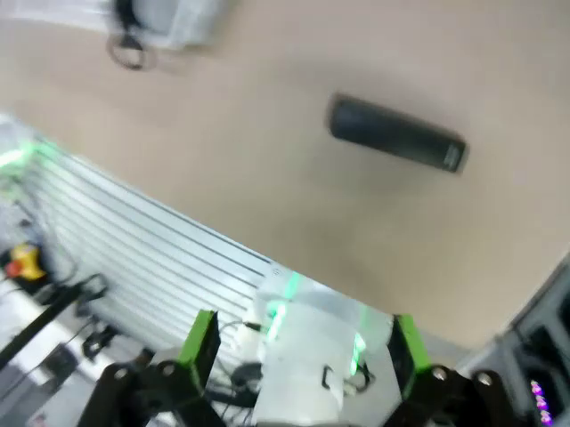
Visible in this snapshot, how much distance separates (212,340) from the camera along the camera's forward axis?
0.13 meters

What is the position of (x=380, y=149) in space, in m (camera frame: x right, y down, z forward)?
(0.071, -0.054, 0.233)

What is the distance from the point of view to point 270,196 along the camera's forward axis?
0.32 metres

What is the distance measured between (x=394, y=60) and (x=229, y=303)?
1.600ft

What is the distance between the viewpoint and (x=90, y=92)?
1.053ft

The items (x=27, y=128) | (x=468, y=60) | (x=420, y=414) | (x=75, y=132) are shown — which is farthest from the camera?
(x=27, y=128)

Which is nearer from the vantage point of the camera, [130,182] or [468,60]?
[468,60]

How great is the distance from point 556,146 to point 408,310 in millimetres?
238

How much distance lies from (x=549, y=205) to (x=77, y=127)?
0.55 metres

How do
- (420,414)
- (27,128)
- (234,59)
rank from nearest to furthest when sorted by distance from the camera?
(420,414)
(234,59)
(27,128)

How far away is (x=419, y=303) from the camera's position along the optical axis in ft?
1.09

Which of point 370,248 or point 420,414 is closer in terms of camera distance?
point 420,414

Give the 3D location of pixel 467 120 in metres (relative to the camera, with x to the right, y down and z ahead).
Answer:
(0.159, -0.088, 0.244)

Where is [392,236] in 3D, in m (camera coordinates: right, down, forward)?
(0.104, 0.016, 0.306)

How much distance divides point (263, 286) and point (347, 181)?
0.30m

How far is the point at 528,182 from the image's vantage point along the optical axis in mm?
249

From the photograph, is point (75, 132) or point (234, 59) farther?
point (75, 132)

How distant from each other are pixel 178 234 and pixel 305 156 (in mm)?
333

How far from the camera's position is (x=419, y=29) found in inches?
8.83

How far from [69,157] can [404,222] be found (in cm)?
61.1

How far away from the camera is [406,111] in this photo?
25.6cm

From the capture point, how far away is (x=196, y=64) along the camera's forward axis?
282mm

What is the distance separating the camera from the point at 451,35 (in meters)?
0.22
